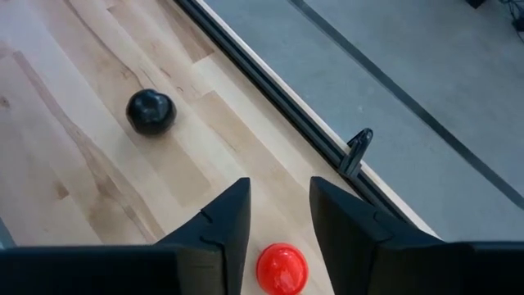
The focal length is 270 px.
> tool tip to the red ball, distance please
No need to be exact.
0.19 meters from the fingertips.
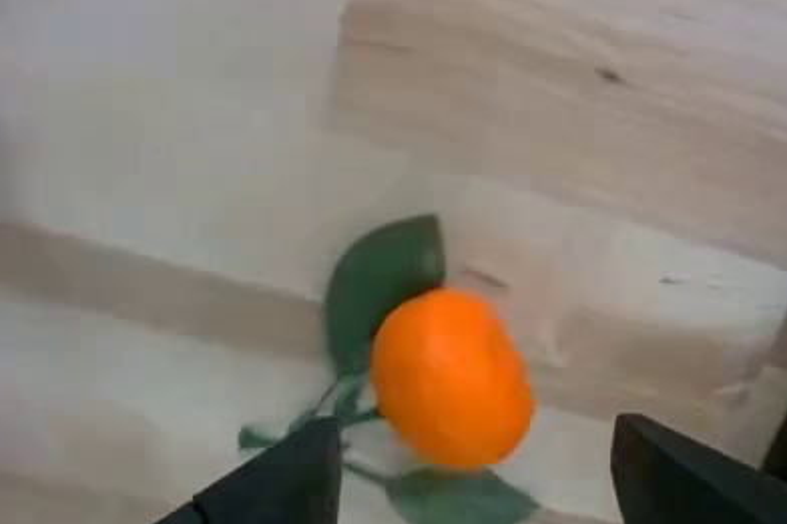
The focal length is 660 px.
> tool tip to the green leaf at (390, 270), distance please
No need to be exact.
0.08 meters from the fingertips.
